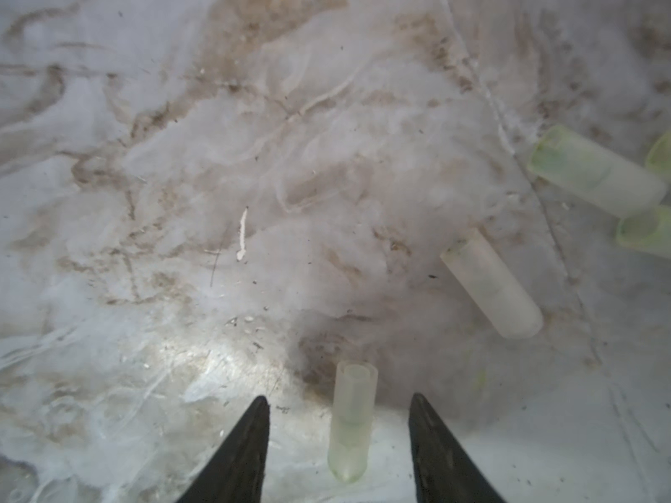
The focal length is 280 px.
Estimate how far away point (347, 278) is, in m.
0.108
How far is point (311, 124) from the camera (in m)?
0.104
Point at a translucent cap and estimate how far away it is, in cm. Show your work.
Position in the image: (352, 422)
Endpoints: (331, 420), (372, 424)
Size in pixels = √((372 − 331)² + (424 − 420)²) = 41 px
True size ≈ 1.6 cm
Distance from the camera = focal length × true size / size in pixels = 280 × 1.6 / 41 = 10.9 cm
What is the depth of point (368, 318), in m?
0.109
